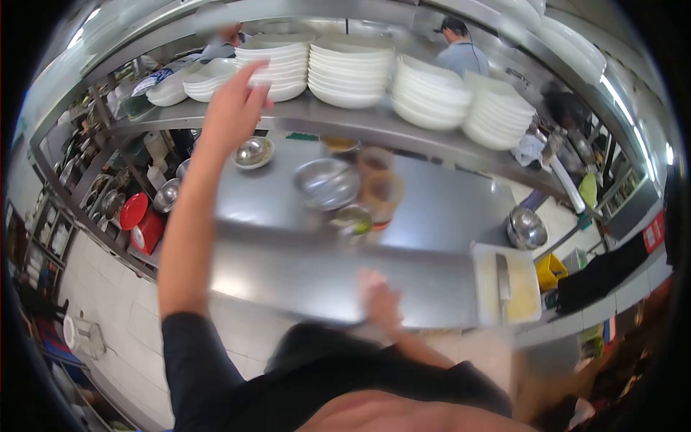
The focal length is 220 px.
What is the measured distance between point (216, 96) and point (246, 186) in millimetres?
722

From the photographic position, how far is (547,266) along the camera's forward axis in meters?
1.376

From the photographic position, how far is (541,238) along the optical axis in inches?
28.40

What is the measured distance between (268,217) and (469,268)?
2.655ft

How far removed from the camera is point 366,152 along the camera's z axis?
33.70 inches

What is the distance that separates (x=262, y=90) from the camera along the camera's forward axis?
23.6 cm

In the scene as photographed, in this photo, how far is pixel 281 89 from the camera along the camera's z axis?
13.19 inches

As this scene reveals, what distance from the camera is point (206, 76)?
371mm

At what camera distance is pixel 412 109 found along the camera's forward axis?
1.117 ft

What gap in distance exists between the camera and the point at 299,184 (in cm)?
81.8

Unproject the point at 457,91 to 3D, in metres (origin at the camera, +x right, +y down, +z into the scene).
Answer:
(0.208, -0.228, 0.320)

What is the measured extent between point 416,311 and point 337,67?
69.8 centimetres

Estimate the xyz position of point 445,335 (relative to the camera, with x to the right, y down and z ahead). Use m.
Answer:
(0.617, 0.729, 1.102)

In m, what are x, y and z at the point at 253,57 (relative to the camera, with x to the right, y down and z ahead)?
(-0.154, -0.268, 0.280)

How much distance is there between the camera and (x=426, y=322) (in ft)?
2.018

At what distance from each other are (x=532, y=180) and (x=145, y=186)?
4.536 ft
